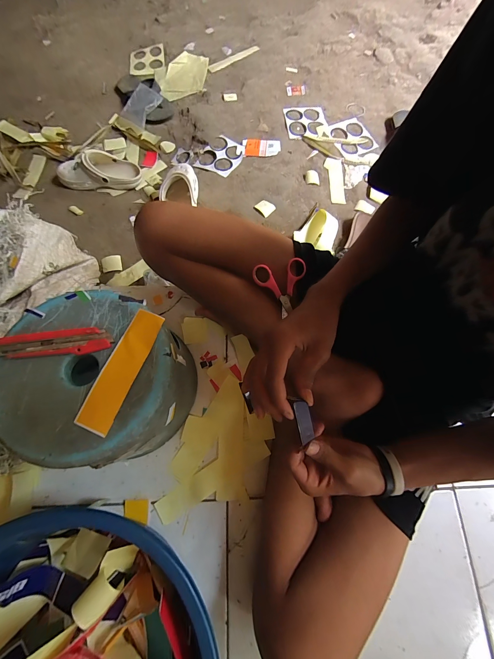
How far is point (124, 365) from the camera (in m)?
0.337
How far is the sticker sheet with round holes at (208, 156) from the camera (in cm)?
84.6
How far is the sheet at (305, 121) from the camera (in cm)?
86.6
